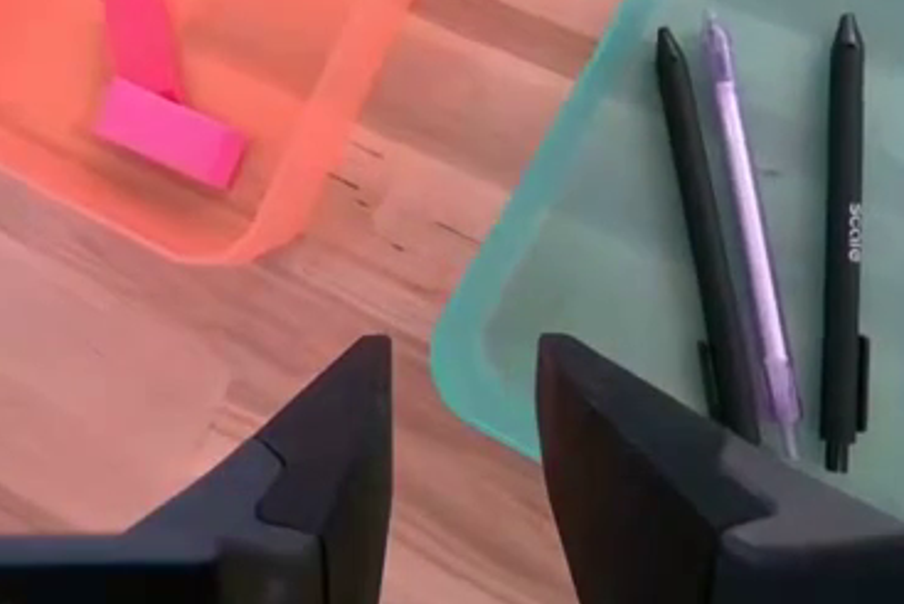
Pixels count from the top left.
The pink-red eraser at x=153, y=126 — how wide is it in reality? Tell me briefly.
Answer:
I'd say 2.1 cm.
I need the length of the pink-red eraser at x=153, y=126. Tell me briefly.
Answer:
Estimated 5.1 cm.
